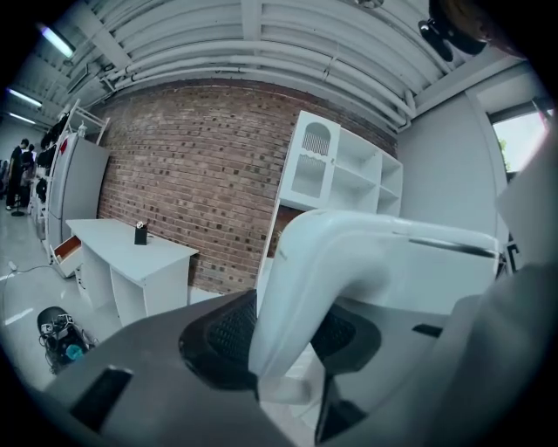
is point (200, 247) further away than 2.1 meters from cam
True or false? false
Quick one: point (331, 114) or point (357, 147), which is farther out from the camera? point (331, 114)
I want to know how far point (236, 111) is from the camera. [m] 1.014 meters
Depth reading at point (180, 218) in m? 0.998 meters
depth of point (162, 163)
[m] 0.953 meters
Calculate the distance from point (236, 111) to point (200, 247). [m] 1.326 meters
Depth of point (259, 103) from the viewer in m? 1.035 meters
